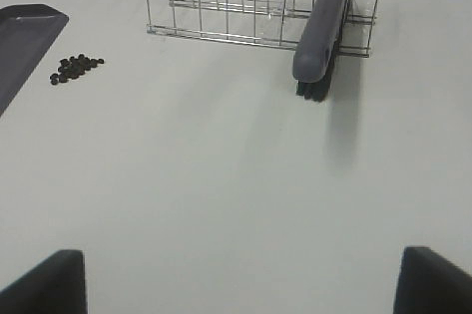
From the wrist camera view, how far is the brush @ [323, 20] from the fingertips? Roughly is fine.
41 cm
